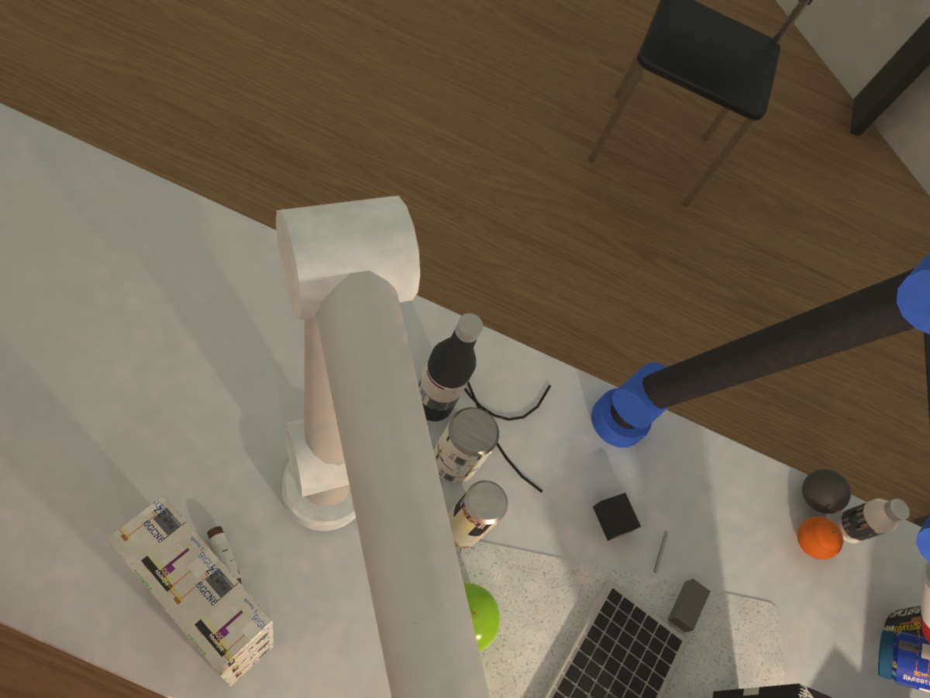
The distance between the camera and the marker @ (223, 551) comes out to 866 millimeters.
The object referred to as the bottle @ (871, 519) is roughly 101 millimeters long.
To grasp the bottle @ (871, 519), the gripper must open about 50 millimeters.
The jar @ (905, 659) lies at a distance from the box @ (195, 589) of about 816 millimeters.
